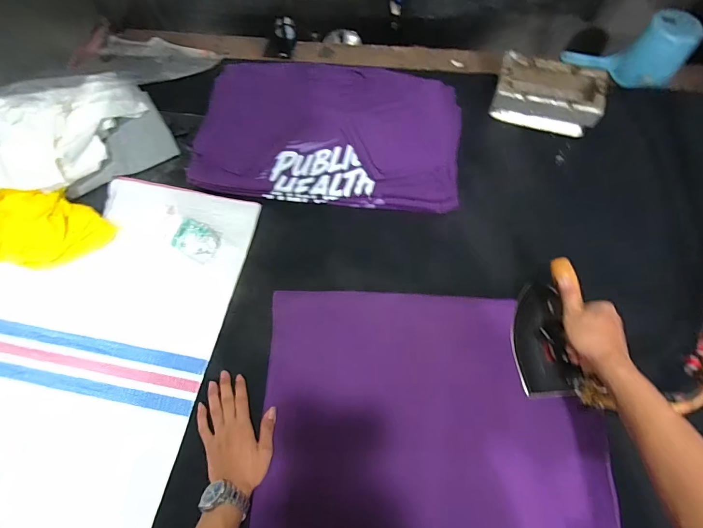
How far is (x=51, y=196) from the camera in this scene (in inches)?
27.63

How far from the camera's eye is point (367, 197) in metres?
0.74

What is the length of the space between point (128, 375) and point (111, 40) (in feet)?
3.13

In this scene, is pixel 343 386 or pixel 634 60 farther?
pixel 634 60

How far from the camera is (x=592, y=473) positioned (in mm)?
554

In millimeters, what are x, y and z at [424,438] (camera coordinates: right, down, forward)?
(117, 278, 584)

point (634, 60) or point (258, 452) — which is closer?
point (258, 452)

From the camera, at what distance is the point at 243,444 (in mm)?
563

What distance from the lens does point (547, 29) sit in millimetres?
1209

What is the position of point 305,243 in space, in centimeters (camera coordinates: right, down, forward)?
(-9.0, -4.0, 71.1)

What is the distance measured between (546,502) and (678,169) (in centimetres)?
72.6

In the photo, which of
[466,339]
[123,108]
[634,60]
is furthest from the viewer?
[634,60]

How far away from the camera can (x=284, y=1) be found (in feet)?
4.42

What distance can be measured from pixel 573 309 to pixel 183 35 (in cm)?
134.2

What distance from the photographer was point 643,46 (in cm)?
86.6

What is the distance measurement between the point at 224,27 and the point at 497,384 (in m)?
1.52

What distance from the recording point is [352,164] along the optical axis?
0.77m

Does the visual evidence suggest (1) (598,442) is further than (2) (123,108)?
No

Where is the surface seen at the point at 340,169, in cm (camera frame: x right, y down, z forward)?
(-2.3, -20.0, 77.7)

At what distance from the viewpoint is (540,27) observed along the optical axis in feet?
3.98

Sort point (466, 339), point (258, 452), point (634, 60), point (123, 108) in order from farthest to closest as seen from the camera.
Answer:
1. point (634, 60)
2. point (123, 108)
3. point (466, 339)
4. point (258, 452)

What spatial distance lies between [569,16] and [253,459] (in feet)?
4.92

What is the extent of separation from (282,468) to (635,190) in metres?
0.89
